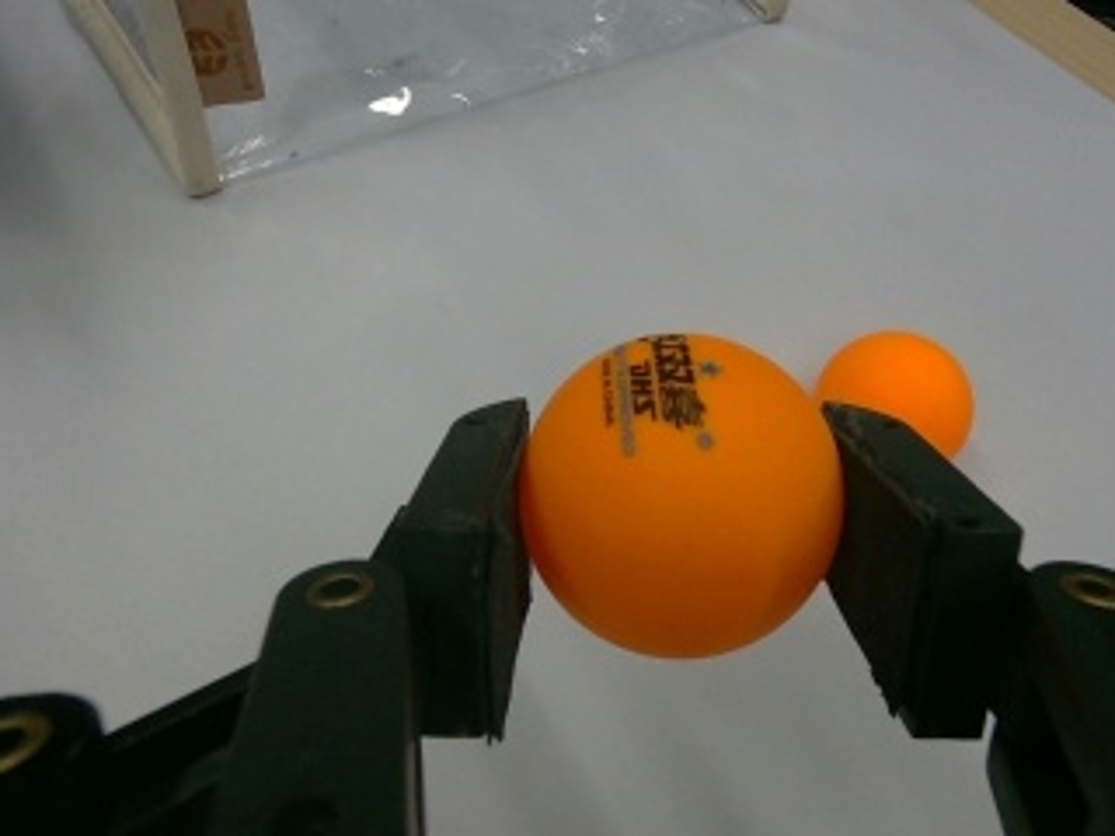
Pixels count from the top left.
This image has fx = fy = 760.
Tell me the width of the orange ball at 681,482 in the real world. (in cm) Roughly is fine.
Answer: About 3cm.
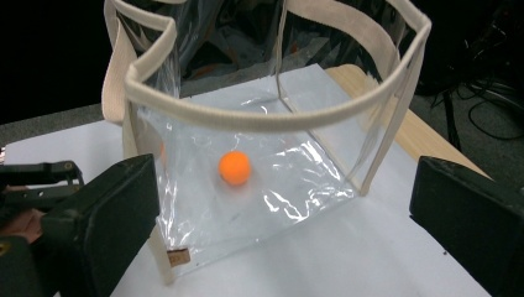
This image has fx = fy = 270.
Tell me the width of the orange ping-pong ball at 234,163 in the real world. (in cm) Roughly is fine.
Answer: About 4cm.
